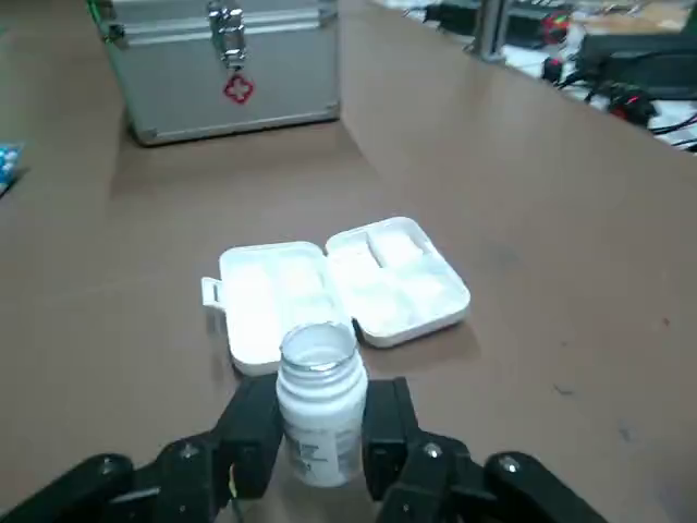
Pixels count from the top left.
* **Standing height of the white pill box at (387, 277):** 3.0 cm
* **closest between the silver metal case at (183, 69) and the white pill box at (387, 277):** the white pill box
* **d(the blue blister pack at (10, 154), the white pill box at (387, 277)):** 41.5 cm
